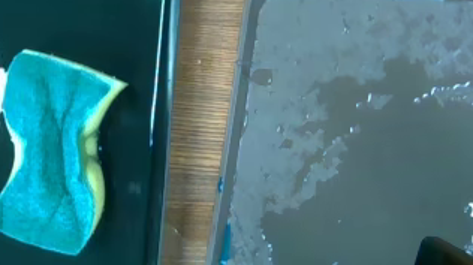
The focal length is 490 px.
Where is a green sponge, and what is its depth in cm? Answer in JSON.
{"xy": [45, 210], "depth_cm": 29.4}
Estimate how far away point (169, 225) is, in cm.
32.8
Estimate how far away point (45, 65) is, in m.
0.291
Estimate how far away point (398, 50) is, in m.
0.332
